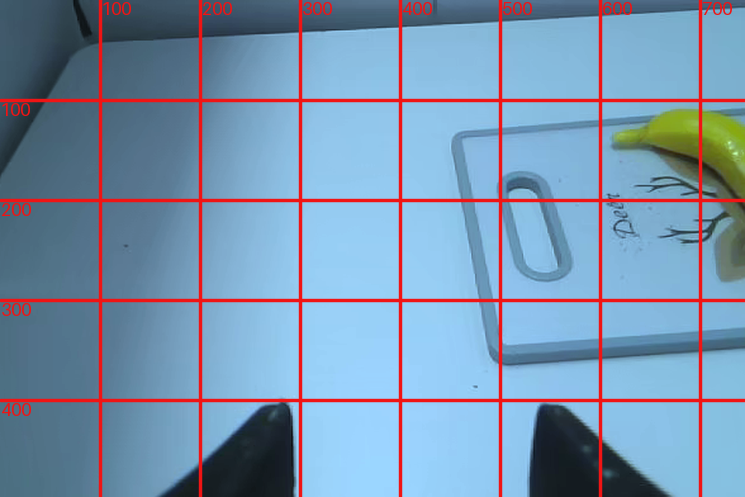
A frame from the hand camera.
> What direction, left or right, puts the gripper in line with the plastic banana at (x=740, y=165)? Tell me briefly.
Going by the photo, right.
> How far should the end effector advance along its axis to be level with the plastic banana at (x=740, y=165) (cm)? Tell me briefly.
35.1 centimetres from the fingertips.
